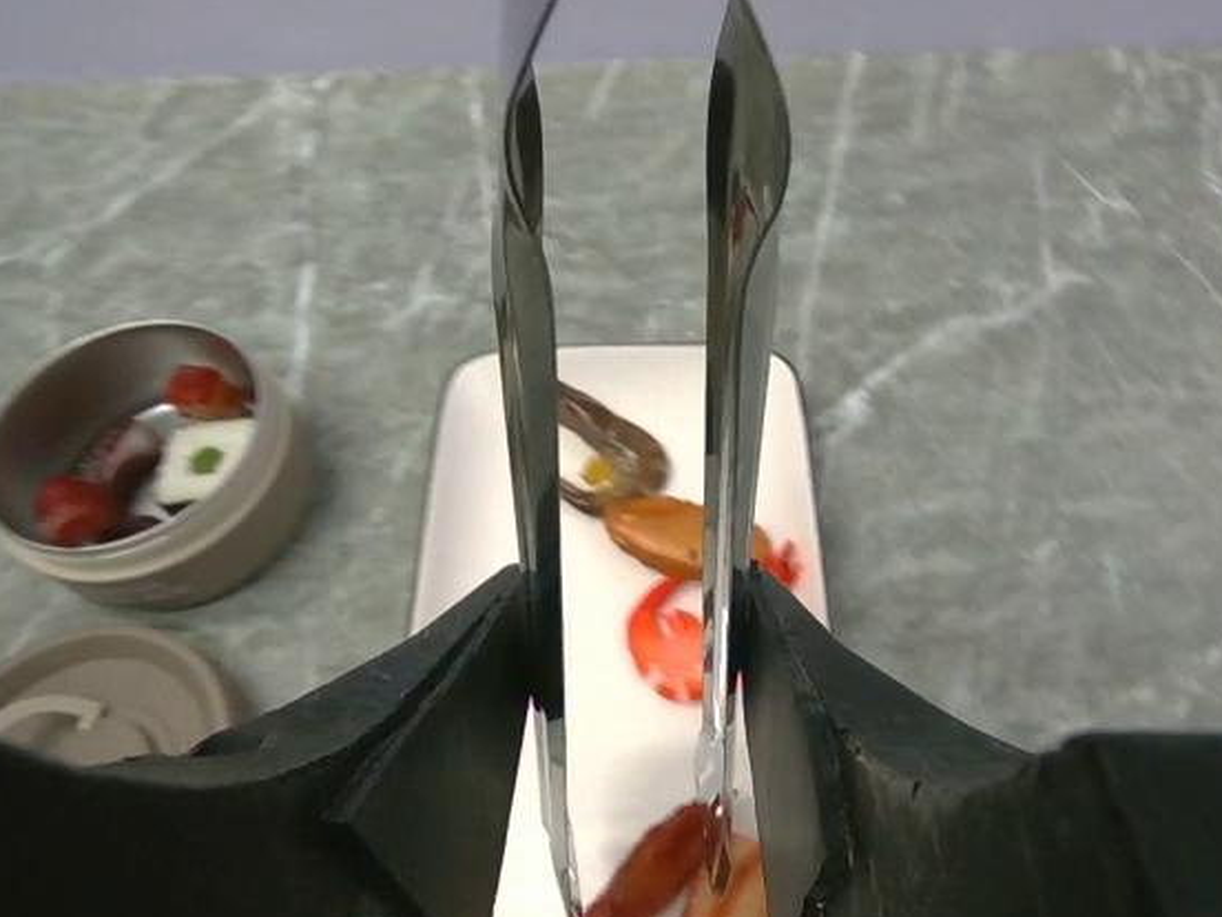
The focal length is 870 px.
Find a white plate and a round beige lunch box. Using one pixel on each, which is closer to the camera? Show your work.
White plate: at (632, 740), depth ≈ 31.6 cm
Round beige lunch box: at (105, 382), depth ≈ 37.0 cm
Depths: 31.6 < 37.0
Closer: white plate
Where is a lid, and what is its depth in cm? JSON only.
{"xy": [105, 696], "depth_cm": 32.5}
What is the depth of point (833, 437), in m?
0.394
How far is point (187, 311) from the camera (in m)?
0.440
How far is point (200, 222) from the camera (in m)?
0.474
